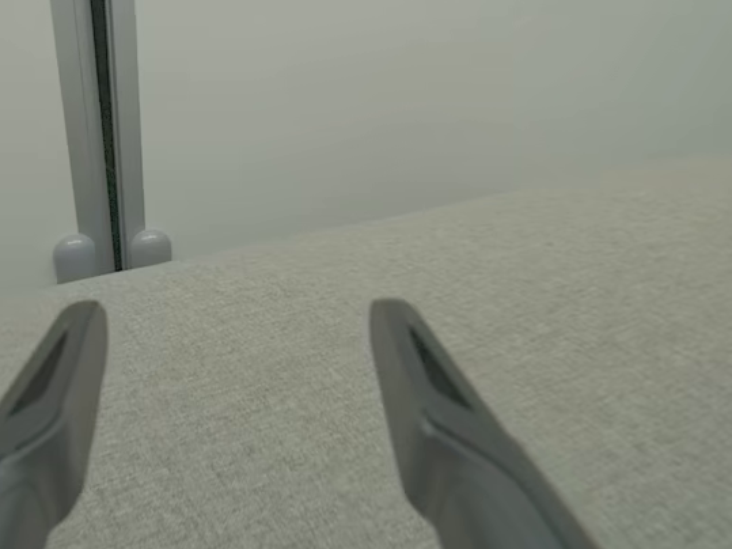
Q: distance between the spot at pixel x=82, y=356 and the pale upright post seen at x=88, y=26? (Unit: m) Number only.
0.499
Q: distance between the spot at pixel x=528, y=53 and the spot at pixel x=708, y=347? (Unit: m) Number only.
0.540
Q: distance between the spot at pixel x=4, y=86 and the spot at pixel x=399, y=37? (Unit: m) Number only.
0.358
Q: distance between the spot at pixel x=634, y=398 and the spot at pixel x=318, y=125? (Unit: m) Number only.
0.463
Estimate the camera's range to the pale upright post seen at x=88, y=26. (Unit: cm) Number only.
49.9
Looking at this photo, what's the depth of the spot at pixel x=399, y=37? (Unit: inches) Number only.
25.2
